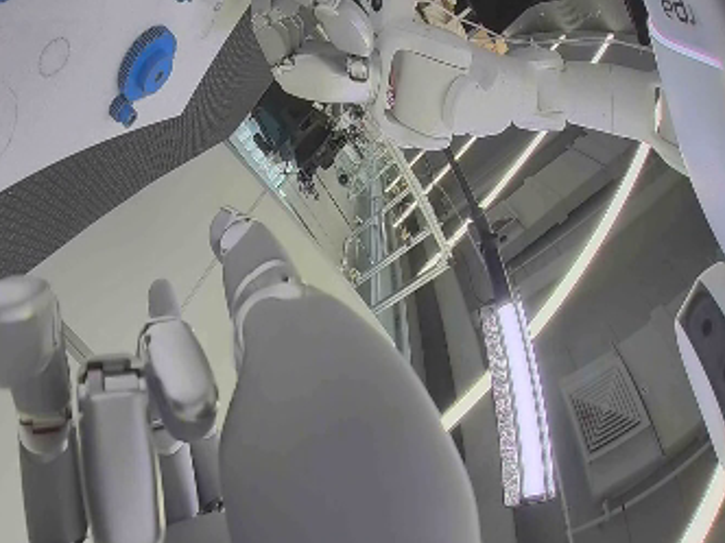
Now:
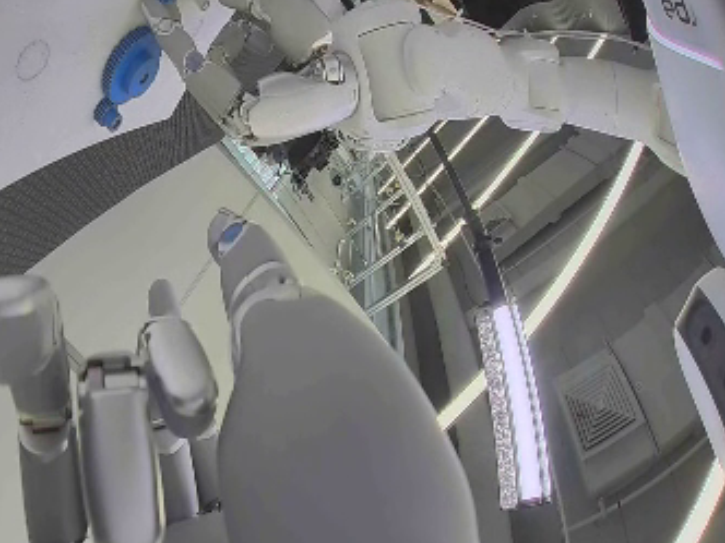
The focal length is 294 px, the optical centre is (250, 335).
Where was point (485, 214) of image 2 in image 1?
[492, 214]
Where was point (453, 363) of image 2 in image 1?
[458, 363]
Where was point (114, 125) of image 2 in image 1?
[129, 121]
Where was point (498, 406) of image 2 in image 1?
[503, 404]
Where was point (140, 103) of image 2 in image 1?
[154, 100]
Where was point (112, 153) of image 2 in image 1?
[125, 149]
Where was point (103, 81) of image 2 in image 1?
[119, 78]
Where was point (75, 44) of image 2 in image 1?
[94, 42]
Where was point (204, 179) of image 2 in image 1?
[212, 177]
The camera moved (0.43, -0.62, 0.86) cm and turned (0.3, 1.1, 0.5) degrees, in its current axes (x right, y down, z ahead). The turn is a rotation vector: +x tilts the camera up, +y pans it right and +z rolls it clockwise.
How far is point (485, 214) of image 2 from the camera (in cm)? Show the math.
In image 1: (492, 214)
Lens distortion: too large to triangulate
Depth: about 230.8 cm
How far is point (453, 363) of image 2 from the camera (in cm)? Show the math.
In image 1: (458, 363)
Lens distortion: too large to triangulate
Depth: about 195.6 cm
